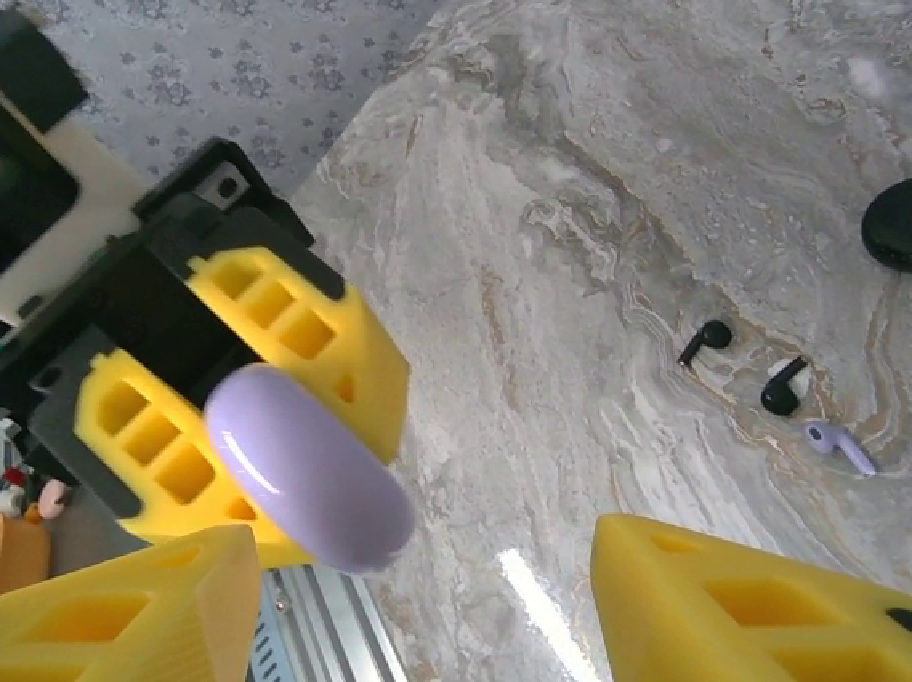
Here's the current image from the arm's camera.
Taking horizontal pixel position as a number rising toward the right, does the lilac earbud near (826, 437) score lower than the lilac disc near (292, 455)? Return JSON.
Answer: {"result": "no"}
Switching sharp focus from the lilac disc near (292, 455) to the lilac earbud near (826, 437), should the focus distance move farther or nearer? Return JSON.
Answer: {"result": "farther"}
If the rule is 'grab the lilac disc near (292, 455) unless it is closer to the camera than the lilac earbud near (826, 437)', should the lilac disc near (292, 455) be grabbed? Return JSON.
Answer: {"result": "no"}
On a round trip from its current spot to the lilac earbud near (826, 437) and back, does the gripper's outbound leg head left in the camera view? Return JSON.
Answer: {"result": "no"}
